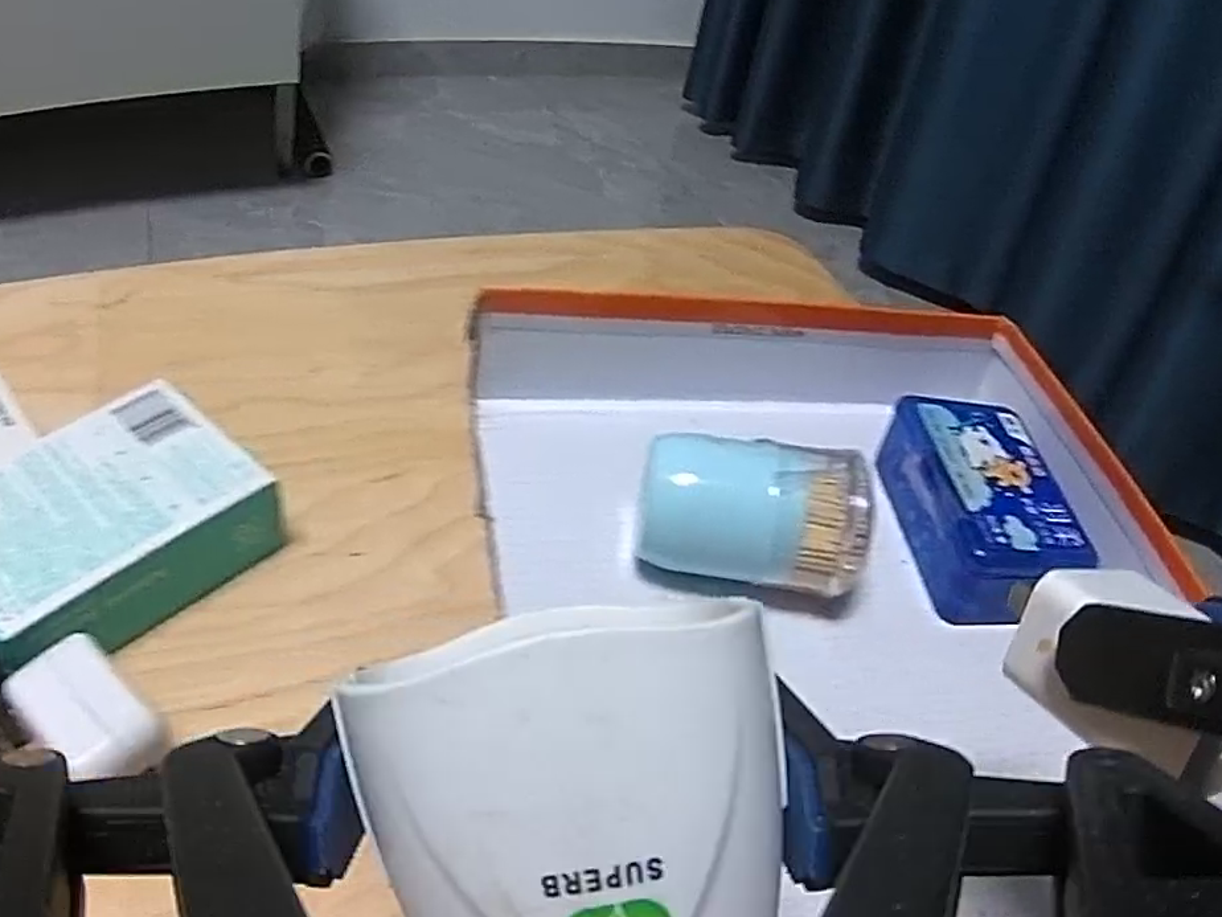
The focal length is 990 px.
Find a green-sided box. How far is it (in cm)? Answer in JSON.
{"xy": [105, 525], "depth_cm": 26.9}
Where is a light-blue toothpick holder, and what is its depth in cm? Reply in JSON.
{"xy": [753, 525], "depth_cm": 29.9}
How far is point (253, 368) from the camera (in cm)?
38.4
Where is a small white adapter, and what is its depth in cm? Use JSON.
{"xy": [85, 724], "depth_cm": 20.9}
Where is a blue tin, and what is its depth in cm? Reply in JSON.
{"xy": [984, 512], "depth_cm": 32.2}
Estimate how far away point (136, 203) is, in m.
1.216
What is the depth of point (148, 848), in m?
0.094
